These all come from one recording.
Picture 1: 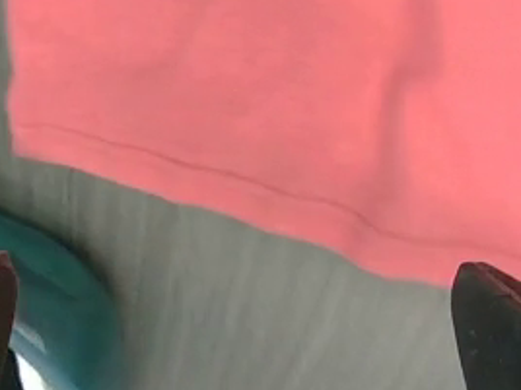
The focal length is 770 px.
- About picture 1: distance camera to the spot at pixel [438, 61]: 241mm
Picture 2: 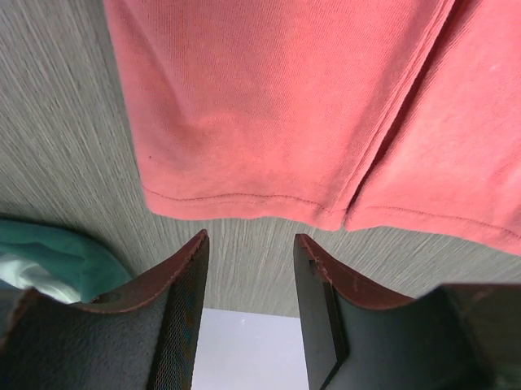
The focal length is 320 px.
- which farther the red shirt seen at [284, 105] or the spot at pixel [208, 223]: the spot at pixel [208, 223]
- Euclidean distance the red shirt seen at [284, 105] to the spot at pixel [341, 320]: 101mm
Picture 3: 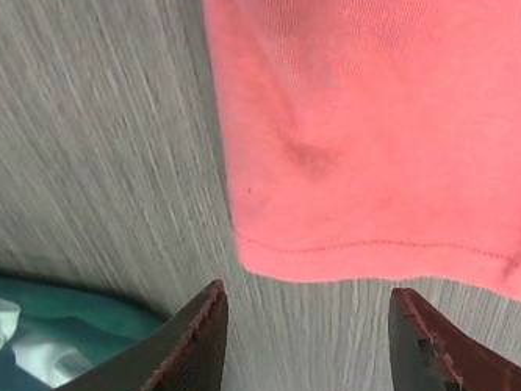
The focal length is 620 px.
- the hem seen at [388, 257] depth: 242mm
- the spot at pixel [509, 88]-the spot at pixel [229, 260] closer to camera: the spot at pixel [509, 88]
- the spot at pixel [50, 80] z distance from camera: 216mm
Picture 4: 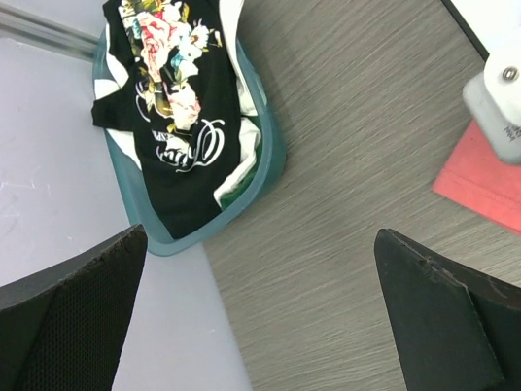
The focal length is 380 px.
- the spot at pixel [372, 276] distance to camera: 381mm
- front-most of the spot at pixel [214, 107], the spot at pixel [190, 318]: the spot at pixel [214, 107]
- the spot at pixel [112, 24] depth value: 461mm
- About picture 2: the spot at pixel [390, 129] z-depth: 144mm
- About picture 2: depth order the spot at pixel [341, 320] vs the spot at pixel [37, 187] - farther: the spot at pixel [37, 187]
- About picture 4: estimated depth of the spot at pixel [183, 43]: 404mm
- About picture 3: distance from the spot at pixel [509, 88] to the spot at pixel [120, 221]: 174mm
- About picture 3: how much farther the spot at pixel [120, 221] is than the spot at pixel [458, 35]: 115mm
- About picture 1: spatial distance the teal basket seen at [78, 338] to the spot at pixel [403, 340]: 140mm
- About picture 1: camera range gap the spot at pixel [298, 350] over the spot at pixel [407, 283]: 47mm
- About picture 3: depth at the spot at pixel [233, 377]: 389mm
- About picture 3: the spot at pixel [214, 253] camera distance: 278mm
